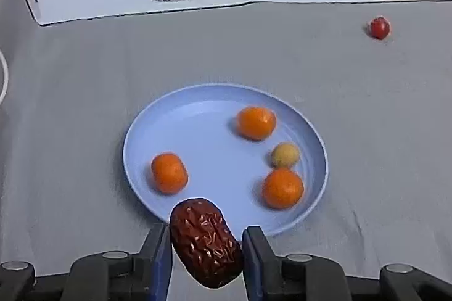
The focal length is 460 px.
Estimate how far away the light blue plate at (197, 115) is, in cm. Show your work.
Real size ~ 20.0 cm
Edge pixels: (125, 135), (327, 180)
Apparent size = sqrt((327 - 125)**2 + (180 - 135)**2) = 207 px
Depth = focal length * real size / apparent size = 460 * 20.0 / 207 = 44.4 cm
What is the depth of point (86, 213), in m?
0.40
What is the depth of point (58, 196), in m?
0.41
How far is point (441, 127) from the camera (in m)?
0.51
